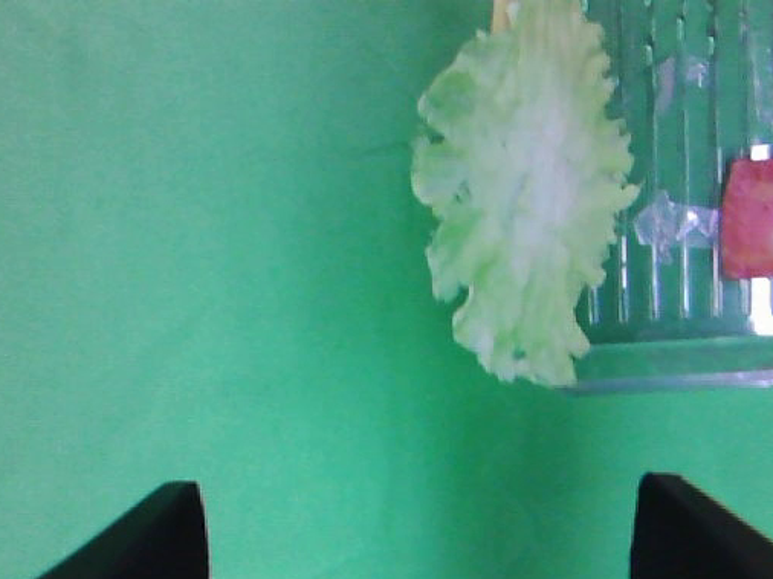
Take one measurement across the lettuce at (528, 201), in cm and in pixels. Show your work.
True size ≈ 9.7 cm
Edge pixels: (494, 34), (565, 384)
Apparent size = √((565 − 494)² + (384 − 34)²) = 357 px
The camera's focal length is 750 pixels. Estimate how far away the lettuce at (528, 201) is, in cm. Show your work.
Depth = focal length × true size / apparent size = 750 × 9.7 / 357 = 20.4 cm
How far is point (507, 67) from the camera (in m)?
0.187
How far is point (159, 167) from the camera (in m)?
0.264
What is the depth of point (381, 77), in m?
0.264
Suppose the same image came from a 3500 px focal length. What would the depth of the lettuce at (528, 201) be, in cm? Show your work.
Depth = focal length × true size / apparent size = 3500 × 9.7 / 357 = 95.1 cm
